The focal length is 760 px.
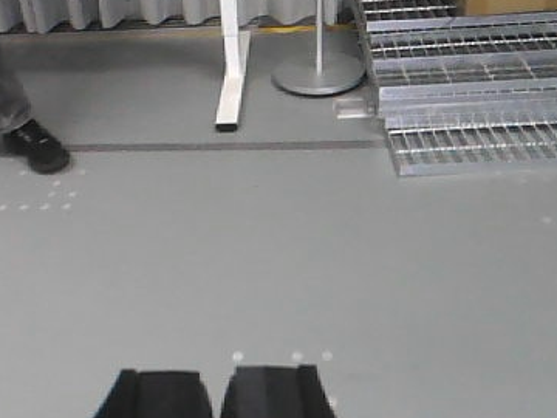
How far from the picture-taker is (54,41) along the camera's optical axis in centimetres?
261.5

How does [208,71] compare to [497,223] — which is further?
[208,71]

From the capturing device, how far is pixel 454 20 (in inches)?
80.72

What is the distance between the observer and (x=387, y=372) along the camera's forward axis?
1303mm

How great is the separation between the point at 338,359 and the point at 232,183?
621 mm

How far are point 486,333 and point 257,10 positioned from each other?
5.231 ft

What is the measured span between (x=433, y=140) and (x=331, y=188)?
31.1cm

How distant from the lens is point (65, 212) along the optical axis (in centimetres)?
173.8

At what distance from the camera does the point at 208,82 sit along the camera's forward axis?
7.496 feet

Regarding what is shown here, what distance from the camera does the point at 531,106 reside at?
1924 millimetres

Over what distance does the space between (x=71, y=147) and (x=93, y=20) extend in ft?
2.704

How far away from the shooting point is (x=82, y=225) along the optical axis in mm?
1693

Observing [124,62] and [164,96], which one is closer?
[164,96]

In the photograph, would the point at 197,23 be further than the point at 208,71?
Yes

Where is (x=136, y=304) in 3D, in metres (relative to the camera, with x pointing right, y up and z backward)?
(-0.275, -0.186, -1.467)

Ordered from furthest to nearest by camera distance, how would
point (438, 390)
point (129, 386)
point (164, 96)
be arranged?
1. point (164, 96)
2. point (438, 390)
3. point (129, 386)

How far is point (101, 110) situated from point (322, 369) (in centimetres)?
118.5

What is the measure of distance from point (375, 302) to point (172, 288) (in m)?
0.394

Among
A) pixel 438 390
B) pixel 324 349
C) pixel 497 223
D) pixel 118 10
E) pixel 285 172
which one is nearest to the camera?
pixel 438 390

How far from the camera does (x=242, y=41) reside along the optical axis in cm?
246.7

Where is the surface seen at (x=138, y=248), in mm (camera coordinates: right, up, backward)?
(-299, -84, -1613)

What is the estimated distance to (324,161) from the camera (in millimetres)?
1883

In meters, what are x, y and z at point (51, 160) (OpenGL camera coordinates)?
(-0.567, 0.123, -1.879)
